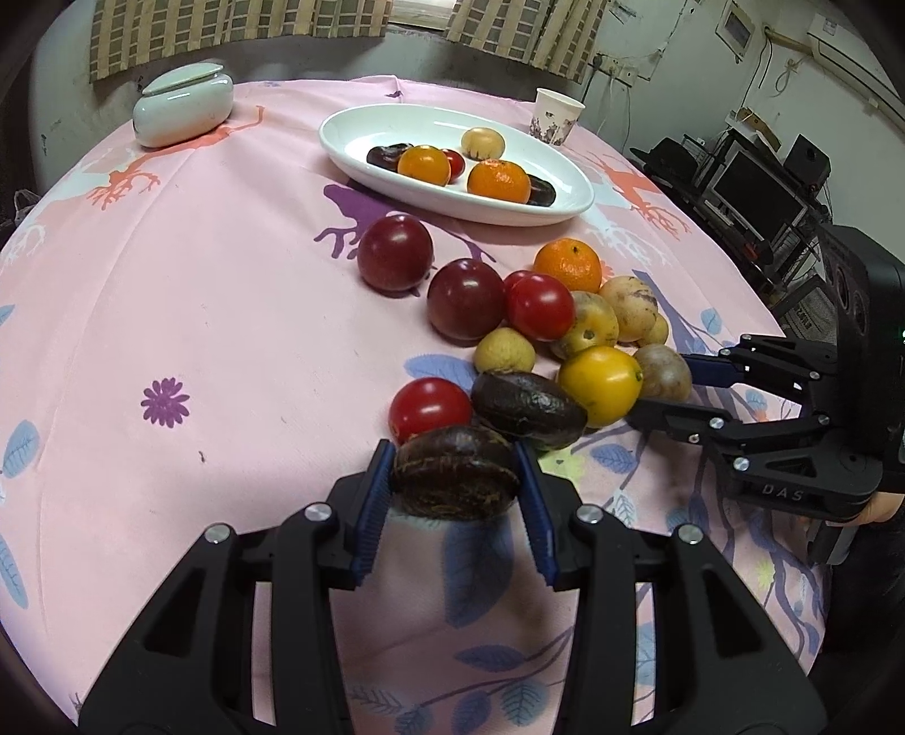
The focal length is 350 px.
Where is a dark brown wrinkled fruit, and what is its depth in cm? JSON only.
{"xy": [456, 481], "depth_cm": 9.8}
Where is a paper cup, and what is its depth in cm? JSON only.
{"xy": [557, 116], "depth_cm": 37.1}
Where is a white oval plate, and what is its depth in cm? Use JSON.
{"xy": [362, 130], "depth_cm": 28.4}
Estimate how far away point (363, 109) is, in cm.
28.6
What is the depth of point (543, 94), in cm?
35.6
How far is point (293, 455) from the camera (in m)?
0.12
